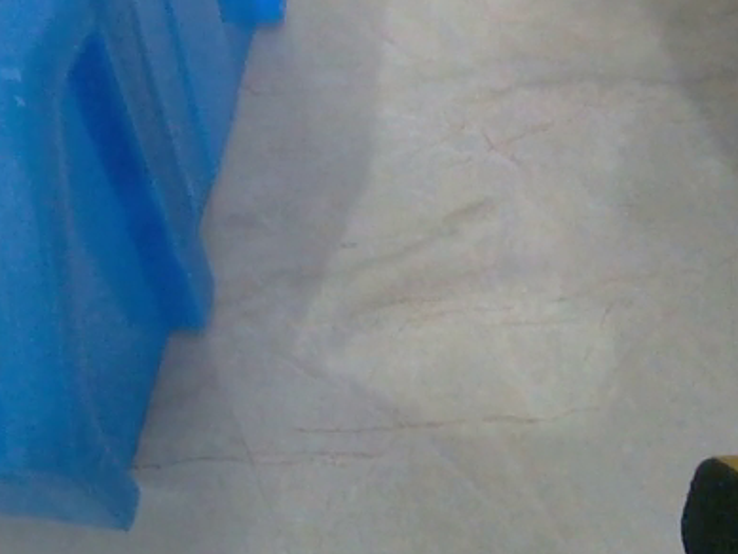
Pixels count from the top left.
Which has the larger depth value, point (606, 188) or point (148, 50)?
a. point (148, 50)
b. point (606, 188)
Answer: b
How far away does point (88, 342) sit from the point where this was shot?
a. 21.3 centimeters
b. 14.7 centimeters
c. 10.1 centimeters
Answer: b
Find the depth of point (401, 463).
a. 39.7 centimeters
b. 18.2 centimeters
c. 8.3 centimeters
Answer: b
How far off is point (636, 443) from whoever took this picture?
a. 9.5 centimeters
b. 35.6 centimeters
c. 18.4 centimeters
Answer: c
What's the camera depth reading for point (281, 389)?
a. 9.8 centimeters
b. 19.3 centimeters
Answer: b
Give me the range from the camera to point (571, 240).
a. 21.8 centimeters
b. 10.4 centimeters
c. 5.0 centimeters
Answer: a
